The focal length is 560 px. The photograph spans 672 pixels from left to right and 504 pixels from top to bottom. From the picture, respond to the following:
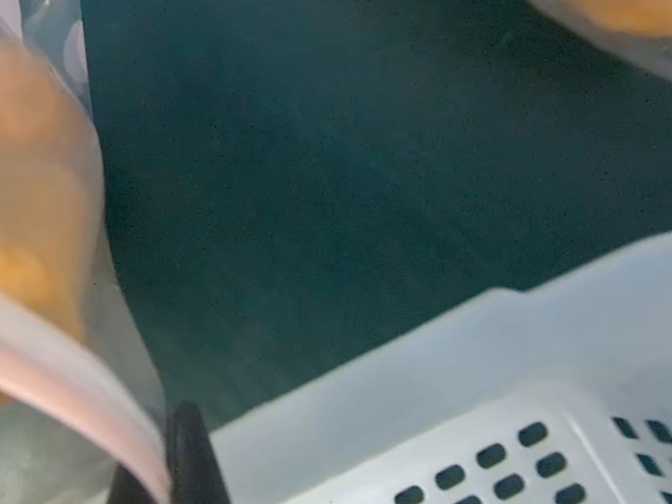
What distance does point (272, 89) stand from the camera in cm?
24.6

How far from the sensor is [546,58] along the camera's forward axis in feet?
0.841

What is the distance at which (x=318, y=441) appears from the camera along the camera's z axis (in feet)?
0.494

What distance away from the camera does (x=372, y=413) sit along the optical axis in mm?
148

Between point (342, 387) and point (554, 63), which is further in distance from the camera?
point (554, 63)

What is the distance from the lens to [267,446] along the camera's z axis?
14.5 cm

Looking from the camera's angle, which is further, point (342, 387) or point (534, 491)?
point (534, 491)

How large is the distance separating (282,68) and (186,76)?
0.043m

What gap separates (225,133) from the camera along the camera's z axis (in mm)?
242

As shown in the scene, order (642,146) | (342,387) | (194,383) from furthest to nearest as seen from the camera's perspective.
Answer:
(642,146) → (194,383) → (342,387)

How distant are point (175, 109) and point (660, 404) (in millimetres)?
185

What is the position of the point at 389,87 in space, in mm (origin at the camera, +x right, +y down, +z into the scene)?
(21, -66, 250)

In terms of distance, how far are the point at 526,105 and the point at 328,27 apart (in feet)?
0.273

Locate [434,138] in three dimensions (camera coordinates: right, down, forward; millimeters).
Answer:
(37, -45, 250)

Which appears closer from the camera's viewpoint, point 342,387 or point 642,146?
point 342,387

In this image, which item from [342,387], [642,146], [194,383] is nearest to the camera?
[342,387]

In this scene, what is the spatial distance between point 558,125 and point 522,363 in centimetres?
12.3

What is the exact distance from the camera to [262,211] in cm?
24.1

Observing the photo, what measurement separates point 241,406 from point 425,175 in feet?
0.370

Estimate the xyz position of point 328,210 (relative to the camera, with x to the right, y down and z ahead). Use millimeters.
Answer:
(-4, -17, 243)

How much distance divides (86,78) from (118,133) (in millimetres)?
31

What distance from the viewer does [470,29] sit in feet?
0.836

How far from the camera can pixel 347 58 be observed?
0.819ft
